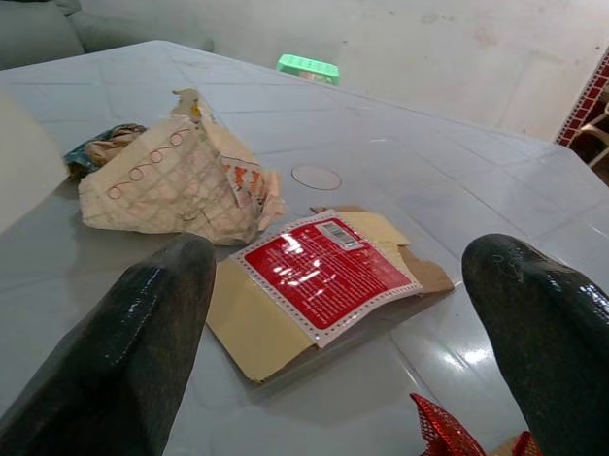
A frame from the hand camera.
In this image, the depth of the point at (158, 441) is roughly 7 centimeters.
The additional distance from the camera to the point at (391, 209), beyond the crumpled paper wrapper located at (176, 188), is 11 centimeters.
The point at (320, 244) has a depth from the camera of 25 centimeters.
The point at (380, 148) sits 48 centimeters from the camera.
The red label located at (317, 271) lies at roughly 23 centimeters from the camera.
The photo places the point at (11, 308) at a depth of 19 centimeters.
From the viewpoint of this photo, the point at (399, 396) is 19 centimeters away.
